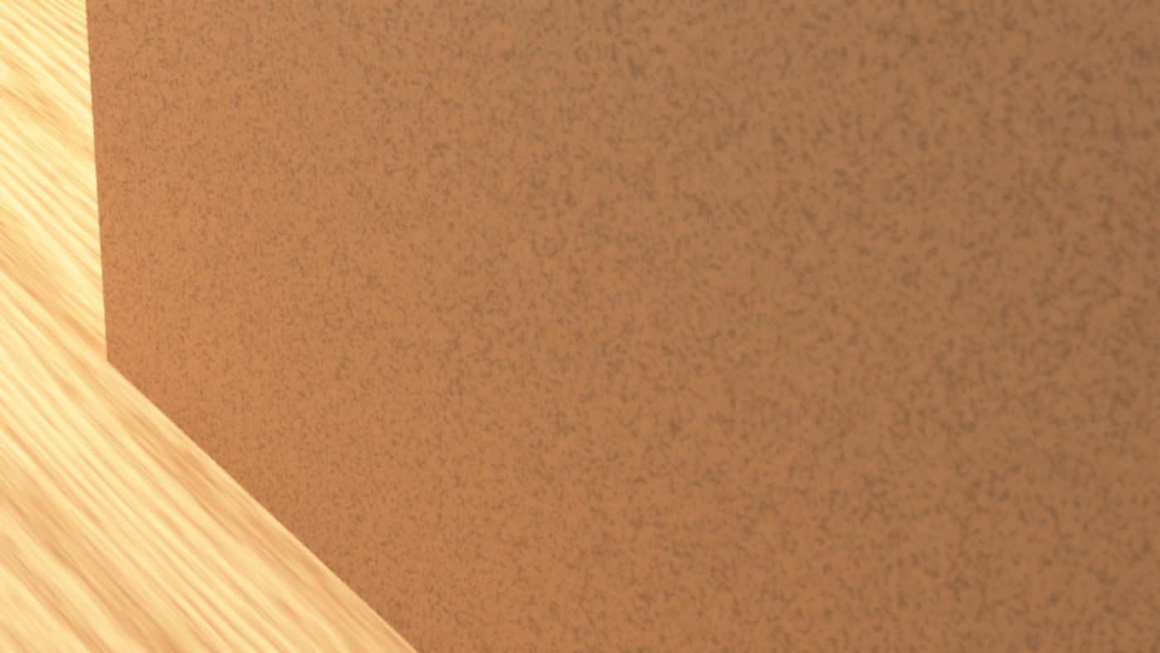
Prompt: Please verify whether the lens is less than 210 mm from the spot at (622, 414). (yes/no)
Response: no

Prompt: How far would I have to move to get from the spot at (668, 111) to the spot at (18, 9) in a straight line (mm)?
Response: around 396 mm

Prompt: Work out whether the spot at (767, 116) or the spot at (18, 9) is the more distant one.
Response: the spot at (18, 9)

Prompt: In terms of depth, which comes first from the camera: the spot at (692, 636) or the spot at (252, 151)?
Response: the spot at (692, 636)

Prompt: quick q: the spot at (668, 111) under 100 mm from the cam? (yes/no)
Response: no

